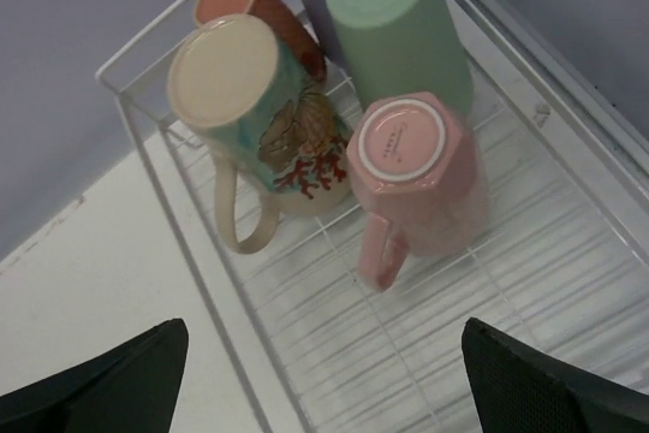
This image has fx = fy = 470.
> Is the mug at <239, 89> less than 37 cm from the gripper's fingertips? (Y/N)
Y
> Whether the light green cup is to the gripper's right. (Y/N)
Y
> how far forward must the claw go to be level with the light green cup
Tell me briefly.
Looks like 19.0 cm.
